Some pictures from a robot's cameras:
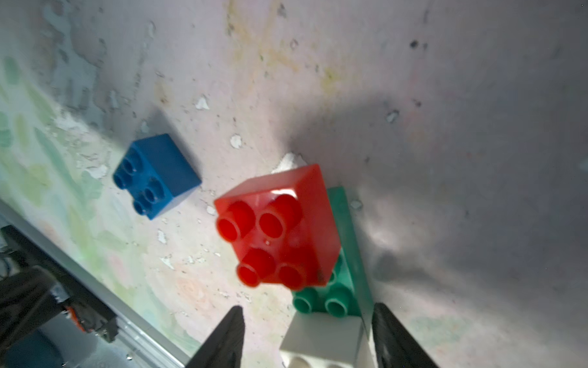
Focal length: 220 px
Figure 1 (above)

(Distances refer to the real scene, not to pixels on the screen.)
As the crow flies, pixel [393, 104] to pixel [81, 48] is 18cm.
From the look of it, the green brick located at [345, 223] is 9cm from the camera.
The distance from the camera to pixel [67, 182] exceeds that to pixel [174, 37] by 10cm.
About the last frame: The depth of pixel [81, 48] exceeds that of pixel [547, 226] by 6cm.
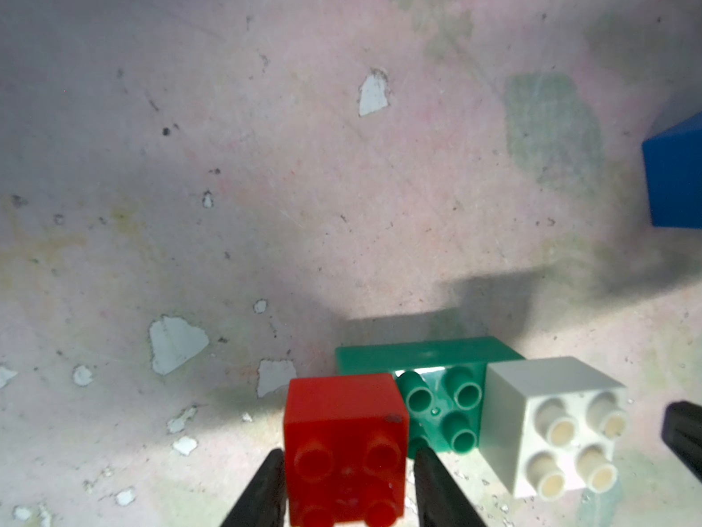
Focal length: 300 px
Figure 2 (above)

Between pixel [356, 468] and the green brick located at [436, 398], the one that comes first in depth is pixel [356, 468].
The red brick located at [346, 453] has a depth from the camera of 7cm.
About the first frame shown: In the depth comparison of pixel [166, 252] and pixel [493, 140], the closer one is pixel [493, 140].
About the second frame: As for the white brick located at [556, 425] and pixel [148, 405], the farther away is pixel [148, 405].
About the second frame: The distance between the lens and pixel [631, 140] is 11cm.
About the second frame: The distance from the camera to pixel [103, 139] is 9cm.
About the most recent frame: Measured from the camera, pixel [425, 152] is 10cm away.
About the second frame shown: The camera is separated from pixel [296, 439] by 7cm.
